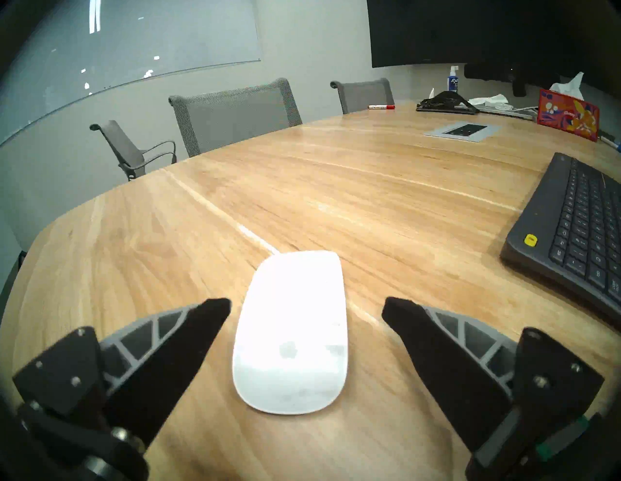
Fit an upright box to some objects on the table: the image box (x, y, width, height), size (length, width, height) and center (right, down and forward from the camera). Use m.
1. white computer mouse: [232, 251, 116, 164], [0.096, 0.056, 0.018], [-0.008, 0.043, 0.132] m

